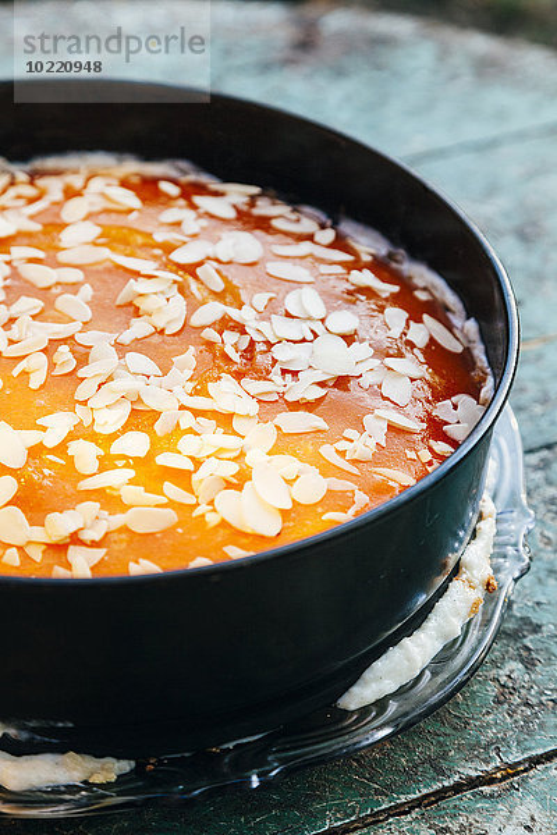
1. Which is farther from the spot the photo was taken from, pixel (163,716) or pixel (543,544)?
pixel (543,544)
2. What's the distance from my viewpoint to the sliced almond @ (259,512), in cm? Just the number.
39.3
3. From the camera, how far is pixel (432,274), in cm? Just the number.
49.8
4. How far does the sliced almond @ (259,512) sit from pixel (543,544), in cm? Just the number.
13.4
